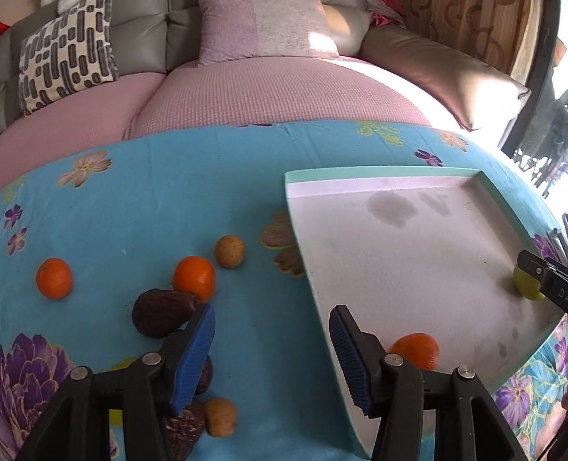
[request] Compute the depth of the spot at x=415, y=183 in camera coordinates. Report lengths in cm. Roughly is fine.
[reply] Approx. 28 centimeters
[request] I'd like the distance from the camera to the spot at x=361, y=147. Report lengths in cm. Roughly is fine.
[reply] Approx. 33 centimeters
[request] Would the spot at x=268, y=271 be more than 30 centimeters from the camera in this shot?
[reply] No
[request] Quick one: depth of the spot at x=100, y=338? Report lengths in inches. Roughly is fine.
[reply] Approx. 6 inches
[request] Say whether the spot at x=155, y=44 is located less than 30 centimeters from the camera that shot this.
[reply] No
